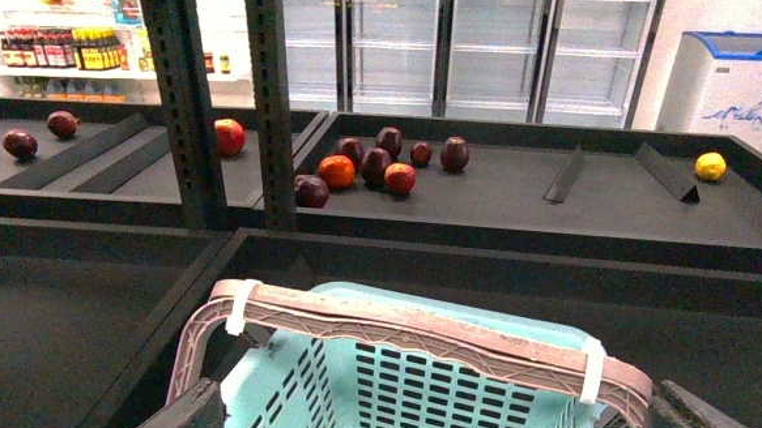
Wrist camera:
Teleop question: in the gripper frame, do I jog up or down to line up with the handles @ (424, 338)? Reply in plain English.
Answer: For pointing at the handles @ (424, 338), the required vertical shift in the gripper frame is down.
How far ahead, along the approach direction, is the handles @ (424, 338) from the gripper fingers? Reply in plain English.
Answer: The gripper's remaining advance to be level with the handles @ (424, 338) is 161 millimeters.
